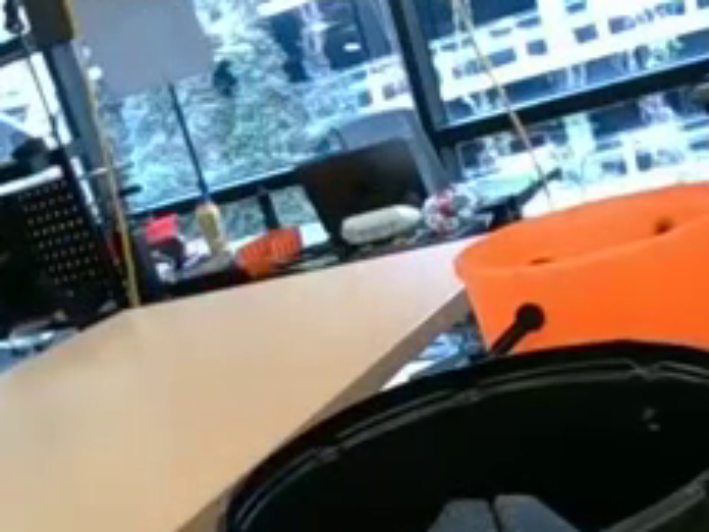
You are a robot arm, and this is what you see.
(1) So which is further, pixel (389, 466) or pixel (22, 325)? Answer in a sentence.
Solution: Ranking pixel (389, 466) and pixel (22, 325) by depth, the farther comes out as pixel (22, 325).
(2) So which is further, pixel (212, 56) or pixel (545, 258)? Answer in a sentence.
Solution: Ranking pixel (212, 56) and pixel (545, 258) by depth, the farther comes out as pixel (212, 56).
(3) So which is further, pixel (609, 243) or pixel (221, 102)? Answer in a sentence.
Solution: Ranking pixel (609, 243) and pixel (221, 102) by depth, the farther comes out as pixel (221, 102).
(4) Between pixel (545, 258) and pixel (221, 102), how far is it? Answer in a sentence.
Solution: As the crow flies, pixel (221, 102) to pixel (545, 258) is 333 cm.
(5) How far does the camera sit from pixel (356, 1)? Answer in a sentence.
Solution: The distance from the camera to pixel (356, 1) is 363 cm.
